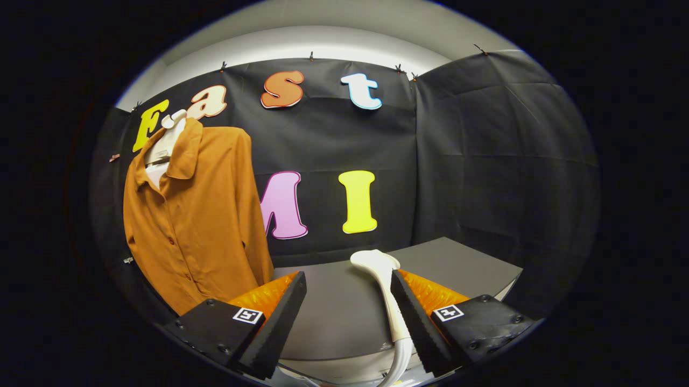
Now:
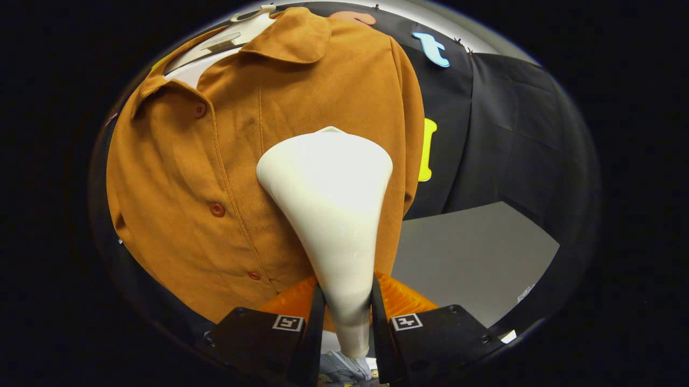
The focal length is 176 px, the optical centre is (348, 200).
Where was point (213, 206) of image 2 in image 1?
[170, 239]
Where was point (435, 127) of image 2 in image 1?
[372, 176]
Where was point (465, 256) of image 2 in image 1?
[338, 295]
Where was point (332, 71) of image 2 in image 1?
[200, 179]
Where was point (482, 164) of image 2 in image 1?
[437, 200]
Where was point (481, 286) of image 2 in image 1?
[338, 322]
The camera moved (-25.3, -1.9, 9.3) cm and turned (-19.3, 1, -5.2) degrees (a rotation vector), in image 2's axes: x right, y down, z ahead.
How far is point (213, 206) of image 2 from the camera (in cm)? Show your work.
In image 1: (170, 239)
Lens distortion: too large to triangulate
Depth ≈ 12.0 cm
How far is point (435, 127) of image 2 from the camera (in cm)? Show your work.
In image 1: (372, 176)
Lens distortion: too large to triangulate
Depth ≈ 66.3 cm
